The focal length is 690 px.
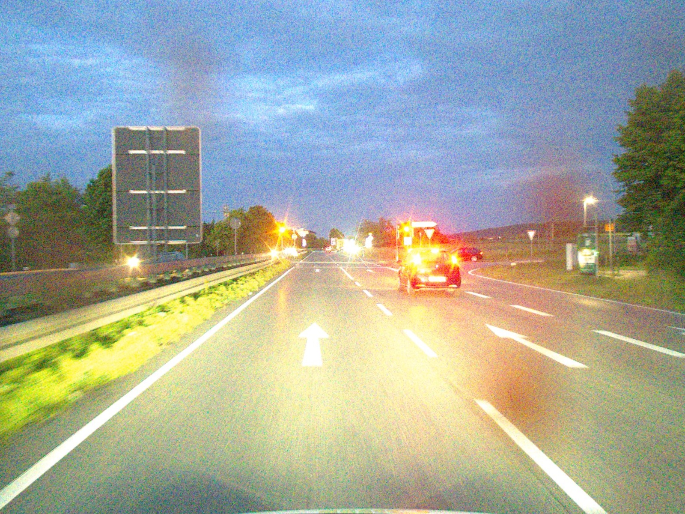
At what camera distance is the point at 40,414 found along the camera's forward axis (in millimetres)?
5910

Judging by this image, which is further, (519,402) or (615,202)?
(615,202)

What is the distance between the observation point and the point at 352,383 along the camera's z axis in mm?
7782

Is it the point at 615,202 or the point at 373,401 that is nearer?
the point at 373,401

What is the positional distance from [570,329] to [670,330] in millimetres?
1869

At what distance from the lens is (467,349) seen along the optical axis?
10409 mm

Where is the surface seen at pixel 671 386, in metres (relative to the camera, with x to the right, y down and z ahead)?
(3.68, 1.38, 7.79)

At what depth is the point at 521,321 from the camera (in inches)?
565

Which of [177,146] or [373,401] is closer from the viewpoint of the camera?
[373,401]

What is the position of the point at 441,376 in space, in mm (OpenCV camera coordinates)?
(1158, 1332, 8085)

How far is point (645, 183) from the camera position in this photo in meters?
48.3

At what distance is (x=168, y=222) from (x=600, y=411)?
51.9 ft

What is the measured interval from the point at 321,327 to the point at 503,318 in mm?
4371

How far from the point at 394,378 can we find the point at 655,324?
8.16 meters

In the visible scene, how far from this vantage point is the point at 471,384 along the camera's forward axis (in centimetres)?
778

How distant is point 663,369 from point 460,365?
257 cm

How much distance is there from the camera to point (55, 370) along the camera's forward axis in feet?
22.4

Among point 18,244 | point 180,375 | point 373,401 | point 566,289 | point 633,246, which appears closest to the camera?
point 373,401

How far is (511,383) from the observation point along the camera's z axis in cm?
790

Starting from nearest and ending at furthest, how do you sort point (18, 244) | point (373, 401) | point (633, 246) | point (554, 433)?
point (554, 433) < point (373, 401) < point (18, 244) < point (633, 246)

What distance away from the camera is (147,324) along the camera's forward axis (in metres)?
10.4

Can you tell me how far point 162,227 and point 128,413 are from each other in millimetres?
14519

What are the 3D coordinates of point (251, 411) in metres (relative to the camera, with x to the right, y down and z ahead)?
(-0.84, 1.36, 6.41)
